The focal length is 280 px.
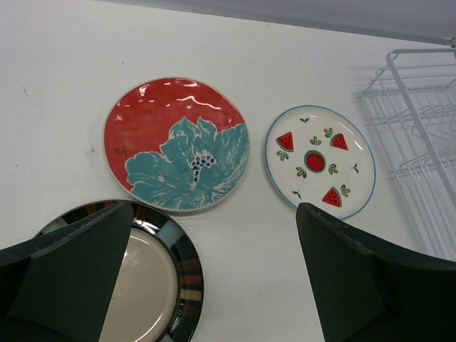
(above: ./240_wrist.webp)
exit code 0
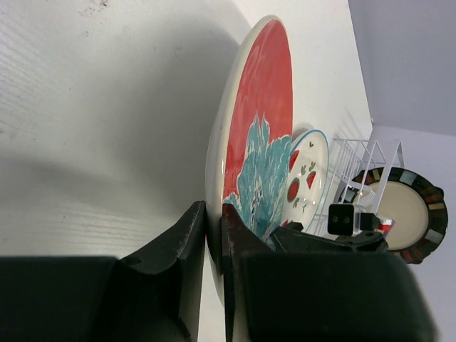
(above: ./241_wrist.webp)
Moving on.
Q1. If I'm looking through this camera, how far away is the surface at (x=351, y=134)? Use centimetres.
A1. 65.1 centimeters

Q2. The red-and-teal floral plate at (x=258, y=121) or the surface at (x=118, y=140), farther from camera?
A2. the red-and-teal floral plate at (x=258, y=121)

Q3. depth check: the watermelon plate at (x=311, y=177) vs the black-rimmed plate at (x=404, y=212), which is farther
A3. the black-rimmed plate

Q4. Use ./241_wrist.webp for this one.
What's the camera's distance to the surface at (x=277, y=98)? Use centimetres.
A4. 23.5 centimeters

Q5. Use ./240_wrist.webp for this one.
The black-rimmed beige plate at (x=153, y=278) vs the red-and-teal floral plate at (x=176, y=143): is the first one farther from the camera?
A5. nope

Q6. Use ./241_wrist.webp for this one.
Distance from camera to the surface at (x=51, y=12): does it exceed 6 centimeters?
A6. yep

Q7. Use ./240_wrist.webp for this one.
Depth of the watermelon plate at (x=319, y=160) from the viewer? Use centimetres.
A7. 47.6 centimeters

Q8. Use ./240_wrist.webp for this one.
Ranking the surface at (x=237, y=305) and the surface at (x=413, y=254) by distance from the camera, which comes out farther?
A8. the surface at (x=237, y=305)

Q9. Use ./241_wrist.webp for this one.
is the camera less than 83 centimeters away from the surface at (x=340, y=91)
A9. yep

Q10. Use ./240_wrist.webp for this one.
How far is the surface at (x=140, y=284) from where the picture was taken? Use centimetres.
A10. 35.5 centimeters

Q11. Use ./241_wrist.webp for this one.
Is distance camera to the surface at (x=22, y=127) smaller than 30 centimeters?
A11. yep

